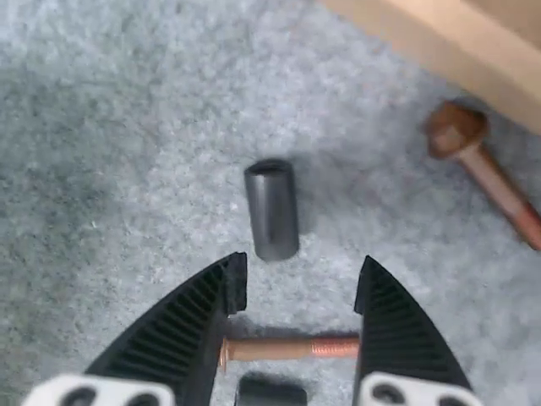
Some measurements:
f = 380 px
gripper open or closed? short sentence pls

The gripper is open.

Is the sleeve at (272, 211) in excess of 30 centimeters from the lens?

no

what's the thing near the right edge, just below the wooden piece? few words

a rusty brown bolt

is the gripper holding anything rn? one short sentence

No, it doesn't appear to be holding anything.

